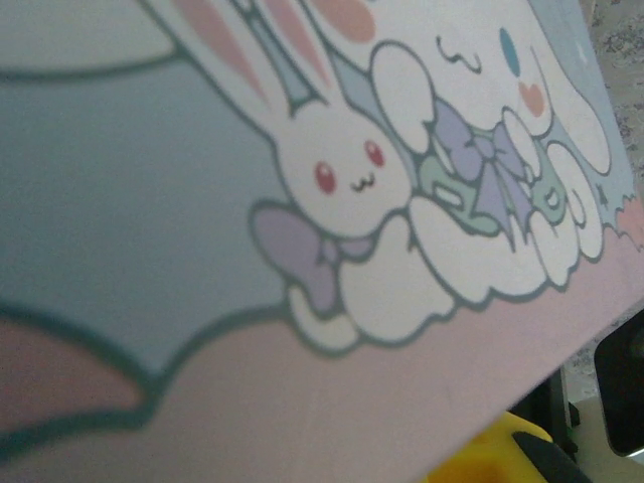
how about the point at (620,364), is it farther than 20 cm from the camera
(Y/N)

N

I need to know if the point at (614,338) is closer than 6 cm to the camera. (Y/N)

N

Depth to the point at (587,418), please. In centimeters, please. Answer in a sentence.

The camera sees the point at (587,418) at a depth of 14.6 cm.

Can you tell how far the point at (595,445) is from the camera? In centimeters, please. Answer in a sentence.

The distance between the lens and the point at (595,445) is 13.8 cm.

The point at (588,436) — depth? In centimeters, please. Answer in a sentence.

The point at (588,436) appears at a camera distance of 14.2 cm.

